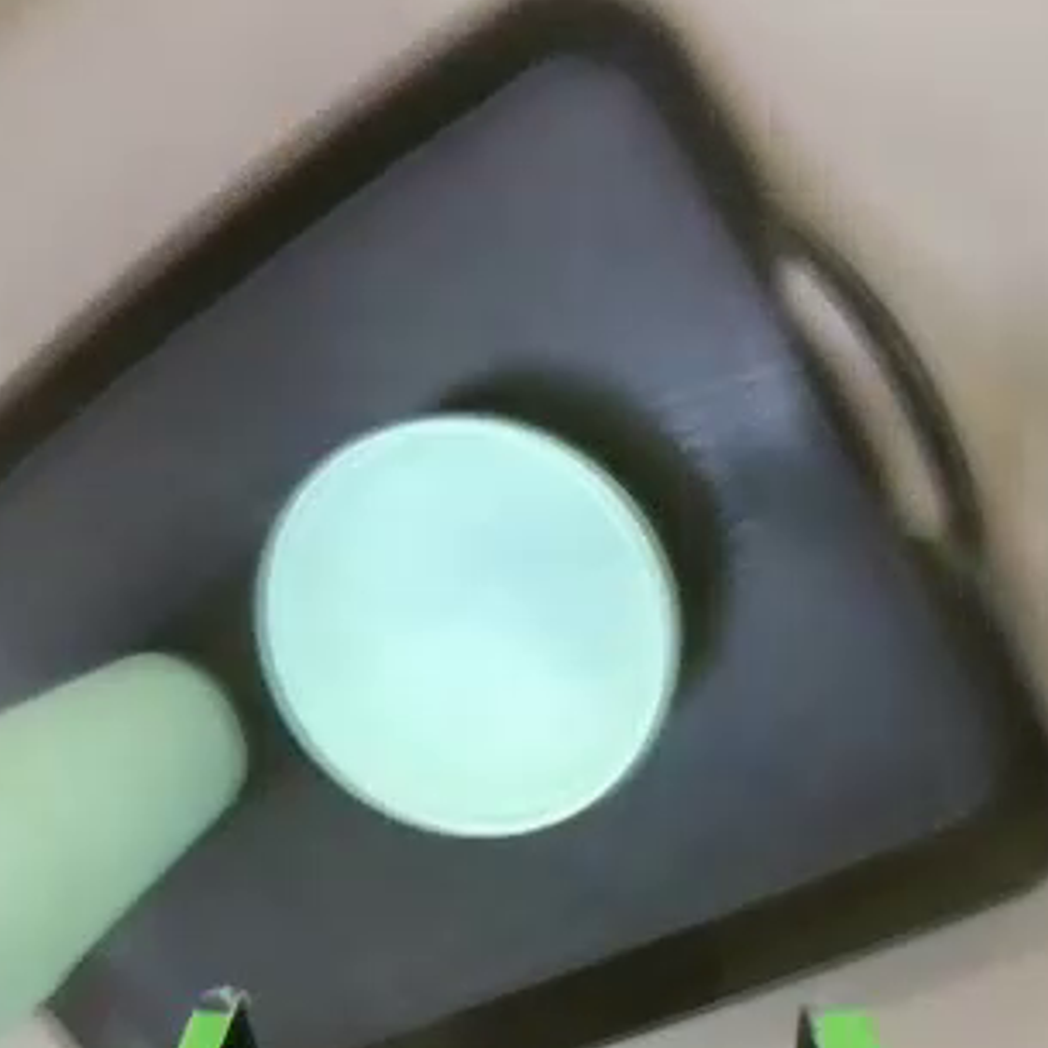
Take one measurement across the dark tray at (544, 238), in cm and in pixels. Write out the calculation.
Physical size ≈ 28.1 cm
Edges: (202, 242), (694, 1009)
Size in the image = √((694 − 202)² + (1009 − 242)²) = 911 px
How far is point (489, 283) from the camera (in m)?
0.347
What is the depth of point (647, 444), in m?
0.350
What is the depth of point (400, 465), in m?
0.328
